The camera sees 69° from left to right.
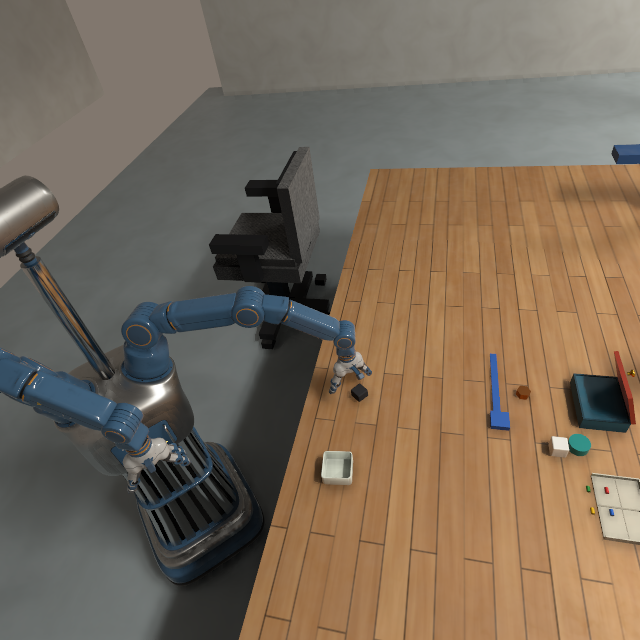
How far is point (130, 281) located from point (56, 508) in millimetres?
1825

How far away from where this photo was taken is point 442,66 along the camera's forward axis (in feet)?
18.938

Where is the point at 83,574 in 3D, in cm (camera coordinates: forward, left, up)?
(209.1, 106.0, -114.1)

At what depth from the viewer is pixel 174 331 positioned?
140.1 centimetres

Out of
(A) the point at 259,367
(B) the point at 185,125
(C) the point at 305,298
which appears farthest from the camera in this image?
(B) the point at 185,125

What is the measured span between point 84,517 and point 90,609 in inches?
17.30

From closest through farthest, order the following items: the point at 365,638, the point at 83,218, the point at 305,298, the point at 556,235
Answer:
1. the point at 365,638
2. the point at 556,235
3. the point at 305,298
4. the point at 83,218

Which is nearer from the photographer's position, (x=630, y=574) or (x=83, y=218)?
(x=630, y=574)

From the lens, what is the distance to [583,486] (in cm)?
132.6

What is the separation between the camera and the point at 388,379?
1.683 meters

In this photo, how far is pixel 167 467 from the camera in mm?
1685

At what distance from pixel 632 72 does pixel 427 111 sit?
7.993 ft

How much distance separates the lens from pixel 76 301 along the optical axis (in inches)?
140.21

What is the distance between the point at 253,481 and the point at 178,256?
7.145 feet

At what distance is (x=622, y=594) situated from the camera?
1.130 m

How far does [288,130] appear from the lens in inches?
213.82

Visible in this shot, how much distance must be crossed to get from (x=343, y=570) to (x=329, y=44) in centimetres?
619.6

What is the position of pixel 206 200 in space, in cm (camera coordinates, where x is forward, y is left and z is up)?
(445.8, 108.5, 114.2)

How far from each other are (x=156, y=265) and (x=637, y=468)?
341.7cm

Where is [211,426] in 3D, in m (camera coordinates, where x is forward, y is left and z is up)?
(2.579, 0.600, -0.589)

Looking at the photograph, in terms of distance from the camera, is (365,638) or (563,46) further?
(563,46)

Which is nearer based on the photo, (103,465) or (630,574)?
(630,574)

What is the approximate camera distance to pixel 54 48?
639.8 centimetres
